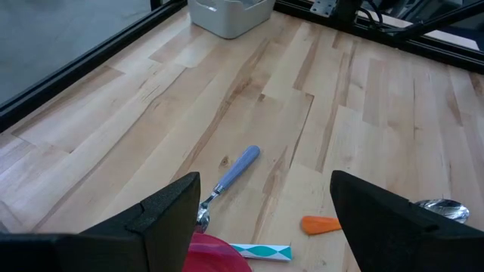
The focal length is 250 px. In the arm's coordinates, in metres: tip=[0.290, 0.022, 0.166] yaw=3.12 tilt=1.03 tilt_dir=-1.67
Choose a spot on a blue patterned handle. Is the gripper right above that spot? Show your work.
Blue patterned handle: at (249, 156)
Where the gripper would land: (235, 260)
Offset right in the picture ≈ 0.019 m
Offset up in the picture ≈ 0.136 m
Picture right, in the arm's axes = (cos(yaw), sin(yaw)) = (cos(3.12), sin(3.12)) = (-1.000, 0.022)
Picture up, in the arm's axes = (-sin(yaw), cos(yaw)) = (-0.022, -1.000)
Move = offset right × picture right + offset up × picture up = 0.019 × (-1.000, 0.022) + 0.136 × (-0.022, -1.000) = (-0.022, -0.136) m
Goal = tip + move = (0.290, 0.022) + (-0.022, -0.136) = (0.268, -0.114) m
Length of the move = √((-0.022)² + (-0.136)²) = 0.138 m
Lined up (within 0.02 m)? 0.138 ≥ 0.02, so no
